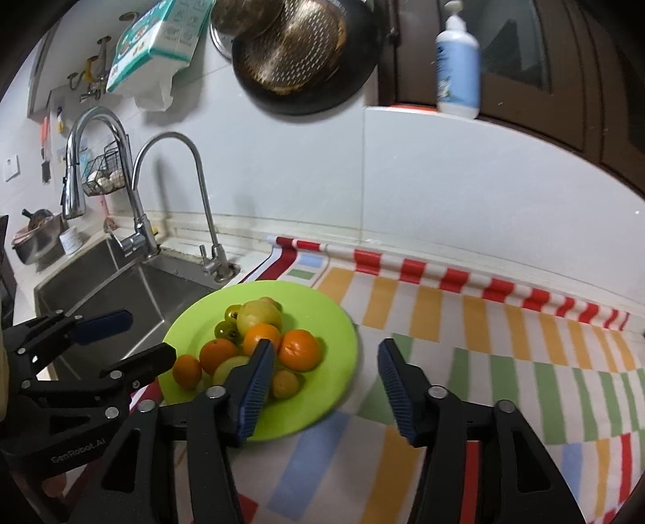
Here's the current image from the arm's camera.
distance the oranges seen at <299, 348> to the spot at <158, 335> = 542 millimetres.
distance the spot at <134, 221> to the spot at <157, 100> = 284 millimetres.
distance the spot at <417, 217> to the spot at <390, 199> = 46 millimetres.
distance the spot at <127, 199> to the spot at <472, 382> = 1016 millimetres.
